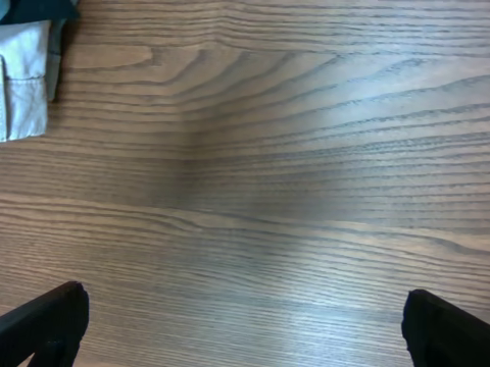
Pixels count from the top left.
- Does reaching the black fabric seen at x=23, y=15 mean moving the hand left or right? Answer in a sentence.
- The black fabric seen at x=23, y=15 is positioned to the gripper's left.
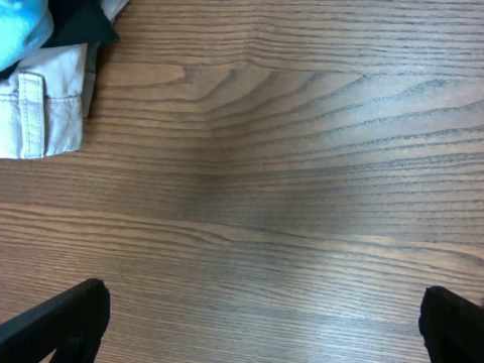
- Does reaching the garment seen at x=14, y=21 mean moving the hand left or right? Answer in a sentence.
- The garment seen at x=14, y=21 is positioned to the gripper's left.
